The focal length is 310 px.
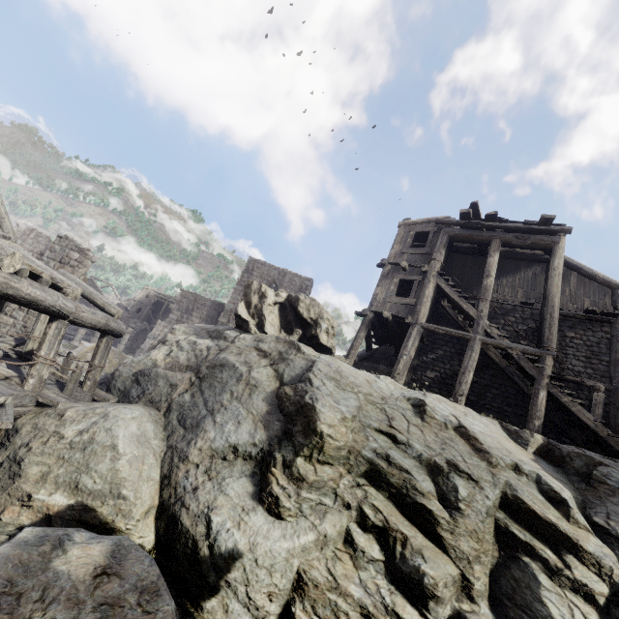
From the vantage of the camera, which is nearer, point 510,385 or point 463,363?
point 463,363

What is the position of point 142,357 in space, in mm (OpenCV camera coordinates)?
(-6406, 1838, 11883)

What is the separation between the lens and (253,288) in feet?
39.0

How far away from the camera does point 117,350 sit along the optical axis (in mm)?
20188

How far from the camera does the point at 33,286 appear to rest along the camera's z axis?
668cm

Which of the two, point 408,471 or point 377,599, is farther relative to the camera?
point 408,471

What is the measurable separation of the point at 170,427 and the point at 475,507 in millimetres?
7475

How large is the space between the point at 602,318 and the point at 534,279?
295 centimetres

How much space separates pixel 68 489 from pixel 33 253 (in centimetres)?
1289

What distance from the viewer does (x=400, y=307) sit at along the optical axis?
14273 millimetres

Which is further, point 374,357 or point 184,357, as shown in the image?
point 374,357

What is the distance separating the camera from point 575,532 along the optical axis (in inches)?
239

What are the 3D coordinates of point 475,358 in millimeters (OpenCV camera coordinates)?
(6415, 1889, 11969)

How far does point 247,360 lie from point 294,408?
2.69 metres

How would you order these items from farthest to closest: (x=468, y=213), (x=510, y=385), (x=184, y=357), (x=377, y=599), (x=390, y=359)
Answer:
1. (x=390, y=359)
2. (x=468, y=213)
3. (x=510, y=385)
4. (x=184, y=357)
5. (x=377, y=599)

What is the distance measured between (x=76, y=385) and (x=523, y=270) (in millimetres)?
18518

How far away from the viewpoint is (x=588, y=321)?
42.8ft

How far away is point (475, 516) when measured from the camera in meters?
6.19

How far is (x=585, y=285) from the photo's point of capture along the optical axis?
539 inches

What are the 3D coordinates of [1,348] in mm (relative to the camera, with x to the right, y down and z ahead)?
(-10124, 1287, 10172)

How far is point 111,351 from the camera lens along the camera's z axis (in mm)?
19609

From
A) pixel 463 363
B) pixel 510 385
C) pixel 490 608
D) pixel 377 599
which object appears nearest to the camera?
pixel 377 599

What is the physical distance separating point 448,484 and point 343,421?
8.10 ft
